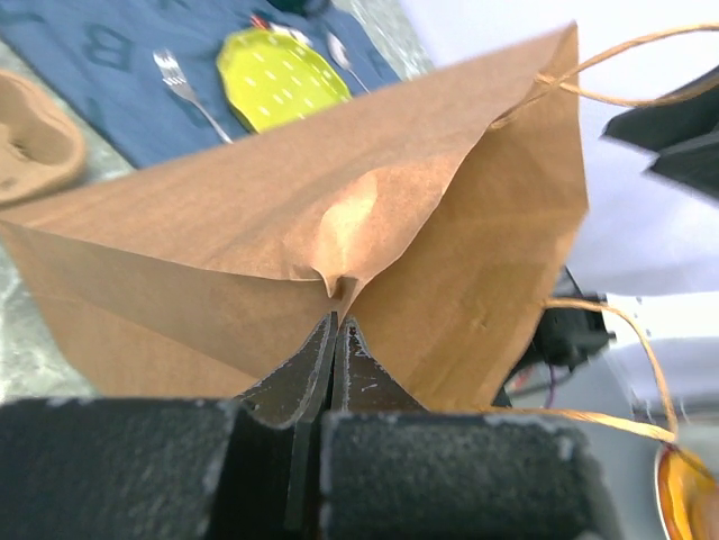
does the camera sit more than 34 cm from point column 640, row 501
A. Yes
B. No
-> A. Yes
